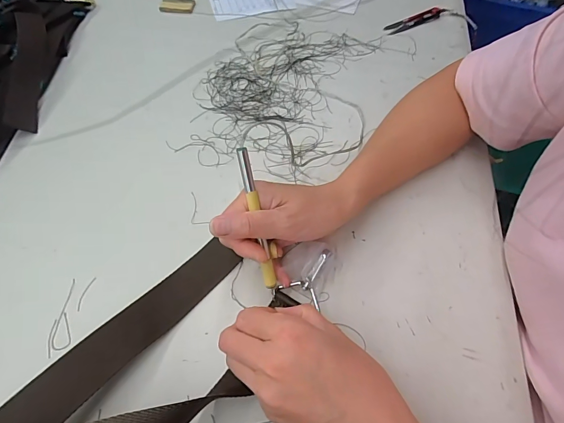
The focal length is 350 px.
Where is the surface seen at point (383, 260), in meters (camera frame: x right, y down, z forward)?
(0.101, 0.048, 0.342)

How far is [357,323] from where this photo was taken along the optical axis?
12.13 inches

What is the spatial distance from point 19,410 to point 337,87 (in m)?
0.471

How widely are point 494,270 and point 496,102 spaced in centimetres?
16.0

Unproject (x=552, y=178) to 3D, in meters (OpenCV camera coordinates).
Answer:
(0.223, -0.027, 0.277)

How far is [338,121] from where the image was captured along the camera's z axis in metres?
0.452

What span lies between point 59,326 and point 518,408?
15.31 inches

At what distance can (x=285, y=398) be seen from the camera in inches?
8.79

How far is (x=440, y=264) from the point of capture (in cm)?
33.5

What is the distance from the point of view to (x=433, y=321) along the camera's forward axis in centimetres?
30.6

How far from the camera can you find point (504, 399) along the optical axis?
0.879 feet

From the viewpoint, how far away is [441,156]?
38.8 centimetres

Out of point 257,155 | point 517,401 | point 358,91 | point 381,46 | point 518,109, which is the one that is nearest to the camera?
point 517,401

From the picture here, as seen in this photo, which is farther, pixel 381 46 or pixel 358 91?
pixel 381 46

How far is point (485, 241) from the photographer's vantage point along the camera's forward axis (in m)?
0.344

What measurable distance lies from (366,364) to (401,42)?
1.650ft

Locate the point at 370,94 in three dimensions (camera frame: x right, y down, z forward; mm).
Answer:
(123, -162, 481)

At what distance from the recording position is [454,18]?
579 mm

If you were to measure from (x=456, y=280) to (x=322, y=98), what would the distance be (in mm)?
288

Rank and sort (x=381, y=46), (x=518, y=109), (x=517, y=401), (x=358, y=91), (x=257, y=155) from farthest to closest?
(x=381, y=46)
(x=358, y=91)
(x=257, y=155)
(x=518, y=109)
(x=517, y=401)

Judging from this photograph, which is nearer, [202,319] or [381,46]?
[202,319]

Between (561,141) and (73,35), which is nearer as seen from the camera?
(561,141)

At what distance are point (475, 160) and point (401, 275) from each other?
17.3cm
